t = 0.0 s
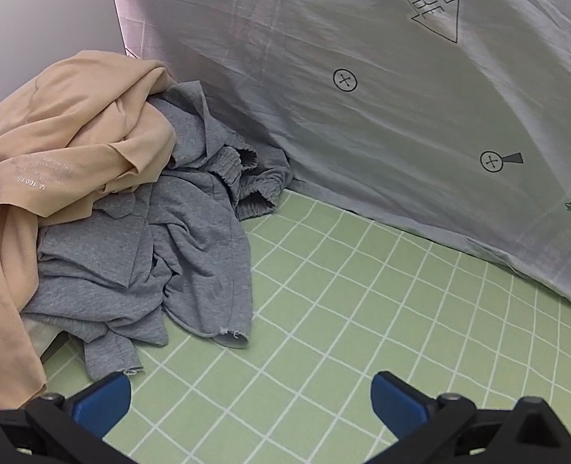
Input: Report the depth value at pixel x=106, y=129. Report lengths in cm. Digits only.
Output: 29.9
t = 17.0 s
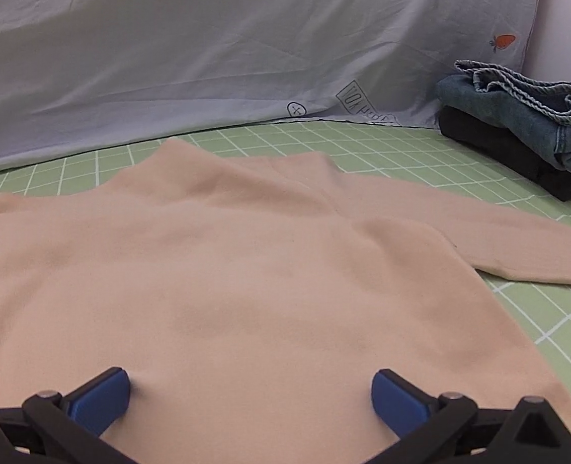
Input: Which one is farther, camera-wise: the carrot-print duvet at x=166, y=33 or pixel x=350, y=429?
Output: carrot-print duvet at x=166, y=33
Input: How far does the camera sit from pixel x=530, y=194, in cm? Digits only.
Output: 38.5
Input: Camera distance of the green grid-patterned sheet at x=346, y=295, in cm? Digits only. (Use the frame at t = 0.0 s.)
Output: 37.0
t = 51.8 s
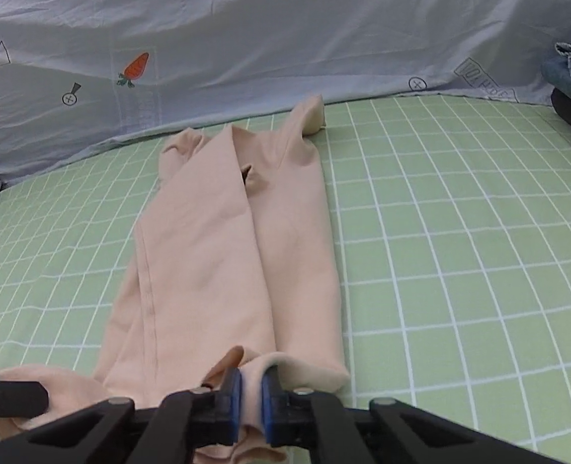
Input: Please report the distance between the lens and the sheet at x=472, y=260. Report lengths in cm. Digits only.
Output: 28.0
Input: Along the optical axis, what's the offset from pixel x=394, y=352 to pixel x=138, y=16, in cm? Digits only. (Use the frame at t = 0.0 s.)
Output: 20.7
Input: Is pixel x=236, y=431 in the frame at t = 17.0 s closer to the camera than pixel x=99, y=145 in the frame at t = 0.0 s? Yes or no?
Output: Yes
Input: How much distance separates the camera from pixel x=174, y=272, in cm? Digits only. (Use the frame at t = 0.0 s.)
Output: 35.7
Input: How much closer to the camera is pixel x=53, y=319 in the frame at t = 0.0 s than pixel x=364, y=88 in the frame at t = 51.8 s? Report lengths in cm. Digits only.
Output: 29.4
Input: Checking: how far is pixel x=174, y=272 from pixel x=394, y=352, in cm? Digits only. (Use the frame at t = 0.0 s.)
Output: 22.5
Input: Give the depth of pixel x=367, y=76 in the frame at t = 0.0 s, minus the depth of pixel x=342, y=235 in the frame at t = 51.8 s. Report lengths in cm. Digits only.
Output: 6.4
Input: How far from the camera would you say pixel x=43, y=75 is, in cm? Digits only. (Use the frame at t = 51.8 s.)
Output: 51.7
